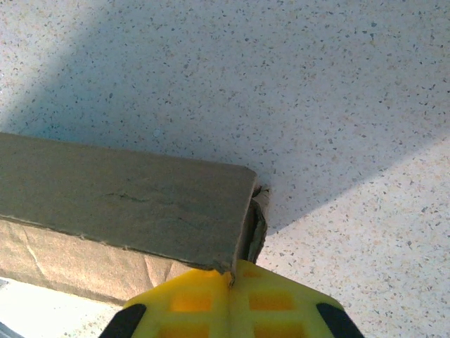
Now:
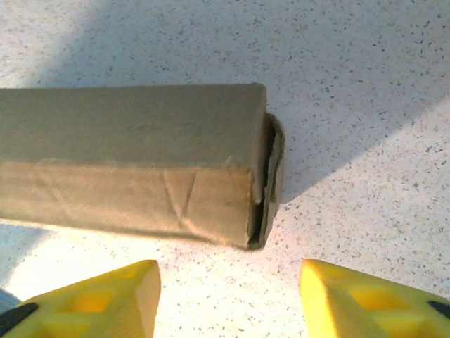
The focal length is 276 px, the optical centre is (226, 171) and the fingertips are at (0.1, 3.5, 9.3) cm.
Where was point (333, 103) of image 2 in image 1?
[335, 155]
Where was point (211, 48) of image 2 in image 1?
[216, 86]
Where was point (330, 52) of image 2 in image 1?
[336, 103]
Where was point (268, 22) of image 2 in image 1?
[277, 67]
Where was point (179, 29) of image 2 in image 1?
[185, 63]
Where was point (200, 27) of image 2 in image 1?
[207, 63]
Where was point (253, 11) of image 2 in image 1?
[262, 53]
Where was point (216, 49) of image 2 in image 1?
[222, 88]
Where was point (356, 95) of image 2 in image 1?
[358, 149]
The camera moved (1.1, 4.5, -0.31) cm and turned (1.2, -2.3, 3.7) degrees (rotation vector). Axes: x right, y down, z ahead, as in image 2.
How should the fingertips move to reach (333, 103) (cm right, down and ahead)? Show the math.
In image 1: (335, 155)
Lens distortion: small
With the camera's turn undone = (335, 155) rotated by (-1.2, 2.3, -3.7) degrees = (347, 153)
Parallax in y = 153 - 103 = 50 px
Pixels from centre = 153 - 171 = -18 px
Depth = (focal length × move down - pixels from centre × move ahead) / parallax = (276 × 4.5 - (-18) × (-0.31)) / 50 = (1242 - 5.58) / 50 = 1236.42 / 50 = 24.7 cm
Right of the camera ≈ 9.7 cm
Down from the camera ≈ -6.2 cm
From the fingertips = (right, down, depth) - fingertips = (9.7, -6.2, 24.7) - (0.1, 3.5, 9.3) = (9.6, -9.7, 15.4) cm
Between the fingers? no
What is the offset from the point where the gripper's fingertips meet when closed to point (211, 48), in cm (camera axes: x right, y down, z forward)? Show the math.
In image 1: (216, 86)
Lens distortion: small
With the camera's turn undone = (216, 86) rotated by (-1.2, 2.3, -3.7) degrees = (222, 93)
Parallax in y = 93 - 48 = 45 px
Pixels from centre = 93 - 171 = -78 px
Depth = (focal length × move down - pixels from centre × move ahead) / parallax = (276 × 4.5 - (-78) × (-0.31)) / 45 = (1242 - 24.18) / 45 = 1217.82 / 45 = 27.1 cm
Right of the camera = (x - centre x) × depth / focal length = (211 - 226) × 27.1 / 276 = -1.5 cm
Down from the camera = (y - centre y) × depth / focal length = (48 - 171) × 27.1 / 276 = -12.1 cm
From the fingertips = (right, down, depth) - fingertips = (-1.5, -12.1, 27.1) - (0.1, 3.5, 9.3) = (-1.6, -15.6, 17.8) cm
Between the fingers? no
